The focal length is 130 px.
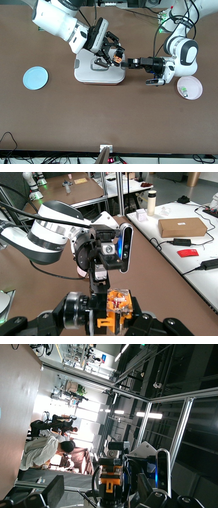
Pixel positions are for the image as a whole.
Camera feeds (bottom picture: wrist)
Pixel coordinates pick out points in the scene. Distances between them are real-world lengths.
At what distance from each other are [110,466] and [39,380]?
115.8cm

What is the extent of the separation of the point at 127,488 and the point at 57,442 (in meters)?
1.907

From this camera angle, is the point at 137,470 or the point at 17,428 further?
the point at 17,428

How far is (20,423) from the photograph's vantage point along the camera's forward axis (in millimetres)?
961

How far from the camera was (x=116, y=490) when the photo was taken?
0.263 meters

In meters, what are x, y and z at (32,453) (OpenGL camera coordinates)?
(-1.051, -0.353, -1.781)

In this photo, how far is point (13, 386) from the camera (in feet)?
2.488

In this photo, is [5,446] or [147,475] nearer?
[147,475]

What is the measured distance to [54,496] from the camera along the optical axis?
0.124m

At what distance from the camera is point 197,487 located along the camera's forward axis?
212.8 cm

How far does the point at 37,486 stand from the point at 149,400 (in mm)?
1380

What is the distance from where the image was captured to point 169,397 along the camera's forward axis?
1105mm

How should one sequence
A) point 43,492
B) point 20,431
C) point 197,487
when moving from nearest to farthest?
point 43,492 < point 20,431 < point 197,487

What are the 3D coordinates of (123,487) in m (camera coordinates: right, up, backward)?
(0.029, -0.130, -0.283)

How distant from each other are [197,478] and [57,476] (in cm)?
261.8

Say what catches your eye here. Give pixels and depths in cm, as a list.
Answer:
- orange switch (114, 479): 26.1 cm

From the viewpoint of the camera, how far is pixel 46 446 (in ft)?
6.133

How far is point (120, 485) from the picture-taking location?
0.873ft
